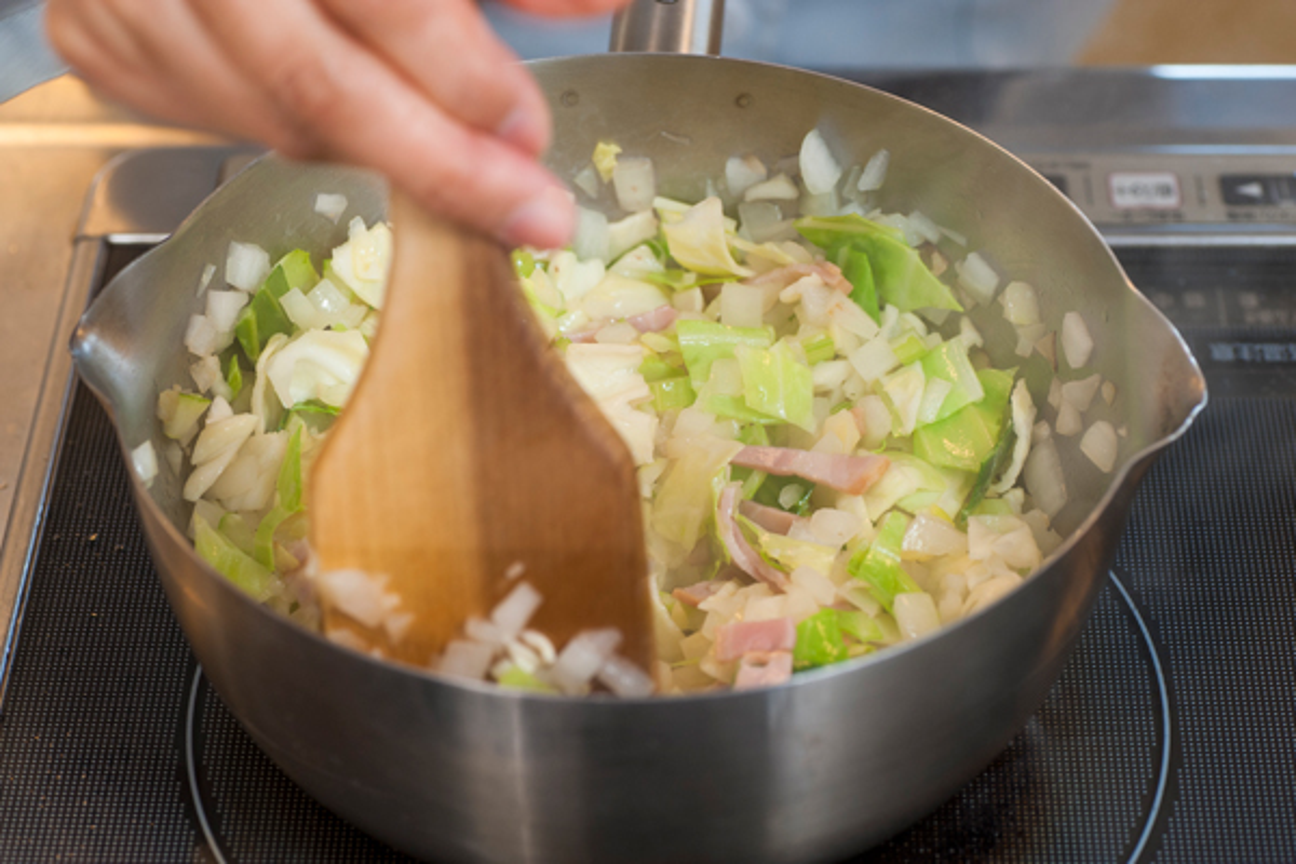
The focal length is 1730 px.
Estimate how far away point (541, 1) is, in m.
0.288
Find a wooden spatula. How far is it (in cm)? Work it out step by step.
Position in the image: (478, 461)
Opposite edges: (392, 201), (560, 646)
Apparent span = √((560 − 392)² + (646 − 201)²) = 476 px
Physical span ≈ 8.4 cm
Depth = focal length × physical span ÷ apparent span = 1730 × 8.4 ÷ 476 = 30.5 cm
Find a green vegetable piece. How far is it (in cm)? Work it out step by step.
Position in the image: (882, 260)
Opposite edges: (802, 219), (962, 309)
Apparent span = √((962 − 802)² + (309 − 219)²) = 184 px
Physical span ≈ 4.2 cm
Depth = focal length × physical span ÷ apparent span = 1730 × 4.2 ÷ 184 = 39.5 cm
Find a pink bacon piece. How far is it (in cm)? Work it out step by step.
Position in the image: (817, 467)
Opposite edges: (735, 456), (882, 474)
Apparent span = √((882 − 735)² + (474 − 456)²) = 148 px
Physical span ≈ 3.2 cm
Depth = focal length × physical span ÷ apparent span = 1730 × 3.2 ÷ 148 = 37.4 cm
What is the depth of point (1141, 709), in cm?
35.3
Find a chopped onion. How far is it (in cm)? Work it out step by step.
Position in the image: (1046, 478)
Opposite edges: (1040, 441), (1053, 517)
Apparent span = √((1053 − 1040)² + (517 − 441)²) = 77 px
Physical span ≈ 1.7 cm
Depth = focal length × physical span ÷ apparent span = 1730 × 1.7 ÷ 77 = 38.2 cm
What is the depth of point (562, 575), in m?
0.314
